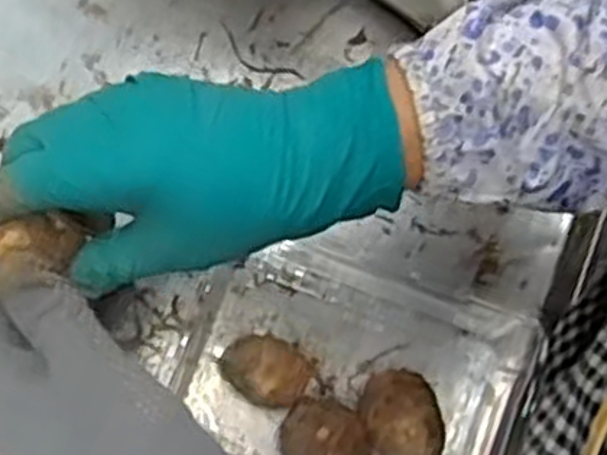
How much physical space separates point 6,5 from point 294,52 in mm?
173

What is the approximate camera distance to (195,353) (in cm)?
52.2

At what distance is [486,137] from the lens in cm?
35.4

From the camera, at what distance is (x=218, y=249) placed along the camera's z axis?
35.4 cm

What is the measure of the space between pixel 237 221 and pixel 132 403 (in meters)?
0.076

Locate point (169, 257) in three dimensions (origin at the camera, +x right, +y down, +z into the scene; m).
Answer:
(-0.050, 0.011, 0.352)

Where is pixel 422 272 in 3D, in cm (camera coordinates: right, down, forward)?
(6.5, 2.5, 54.2)

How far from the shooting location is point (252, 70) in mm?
563

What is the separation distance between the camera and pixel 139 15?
568 millimetres

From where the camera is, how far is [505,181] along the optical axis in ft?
1.191

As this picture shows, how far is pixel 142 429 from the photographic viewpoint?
0.341m

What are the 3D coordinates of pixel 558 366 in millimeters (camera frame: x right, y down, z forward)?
(120, 66, 470)

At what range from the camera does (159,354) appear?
517 millimetres

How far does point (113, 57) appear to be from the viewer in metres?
0.557
